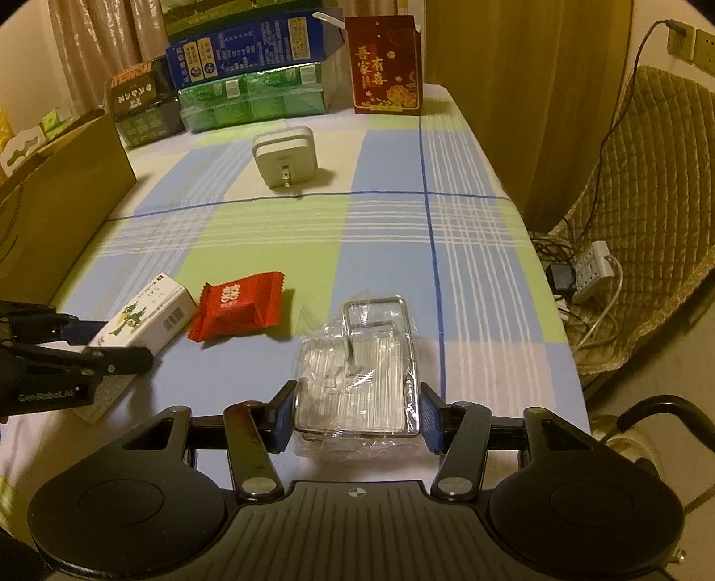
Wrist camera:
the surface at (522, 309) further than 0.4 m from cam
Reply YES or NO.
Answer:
NO.
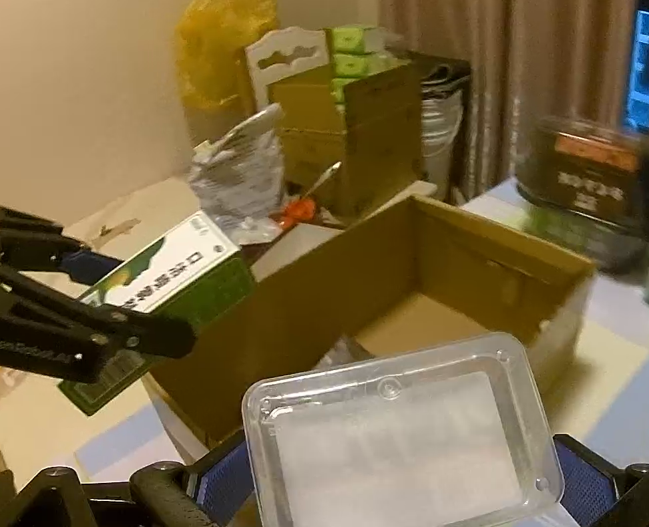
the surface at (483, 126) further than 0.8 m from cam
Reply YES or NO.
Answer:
YES.
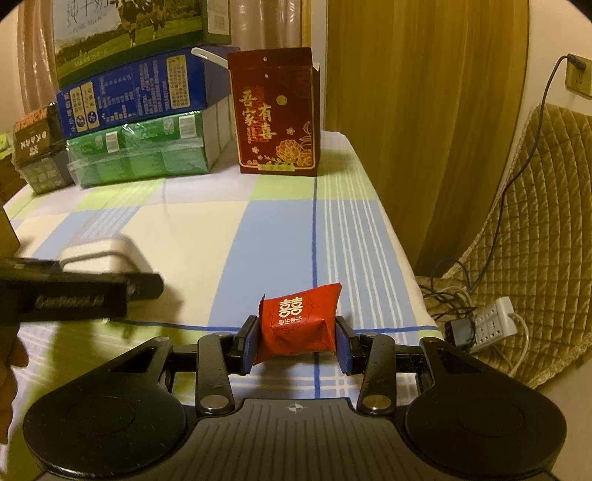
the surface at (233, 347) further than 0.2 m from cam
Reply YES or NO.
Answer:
NO.
